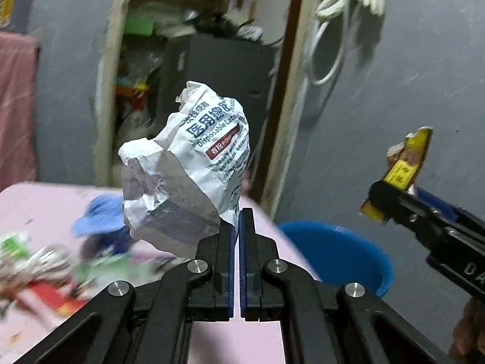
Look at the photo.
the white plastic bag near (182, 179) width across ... 6 centimetres.
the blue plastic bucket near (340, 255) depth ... 51 centimetres.
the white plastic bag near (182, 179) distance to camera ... 11 centimetres.
